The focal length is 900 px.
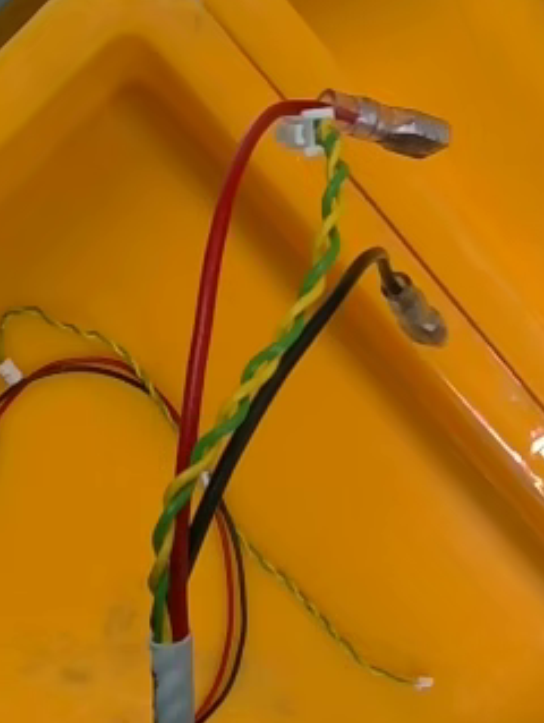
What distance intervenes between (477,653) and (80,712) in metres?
0.143

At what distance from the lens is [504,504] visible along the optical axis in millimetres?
317

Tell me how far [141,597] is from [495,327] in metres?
0.156

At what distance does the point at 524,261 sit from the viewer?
0.979ft

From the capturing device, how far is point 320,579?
0.316 metres

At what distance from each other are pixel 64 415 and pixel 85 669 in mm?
94

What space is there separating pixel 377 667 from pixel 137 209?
0.181m

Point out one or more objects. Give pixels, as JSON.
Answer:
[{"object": "cable", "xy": [268, 390]}]

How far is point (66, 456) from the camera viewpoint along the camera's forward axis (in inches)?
11.68

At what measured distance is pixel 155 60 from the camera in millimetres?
216

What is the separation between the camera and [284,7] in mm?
214

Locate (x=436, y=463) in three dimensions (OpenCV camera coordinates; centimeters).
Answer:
(5.5, 3.4, 31.1)

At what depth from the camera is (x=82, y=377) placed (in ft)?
0.957

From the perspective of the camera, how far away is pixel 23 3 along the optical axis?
0.873ft

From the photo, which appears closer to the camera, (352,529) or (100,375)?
(100,375)

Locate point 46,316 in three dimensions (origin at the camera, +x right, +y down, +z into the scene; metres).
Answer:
(-0.073, -0.015, 0.285)

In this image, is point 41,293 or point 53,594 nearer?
point 41,293

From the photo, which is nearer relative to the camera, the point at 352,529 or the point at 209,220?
the point at 209,220
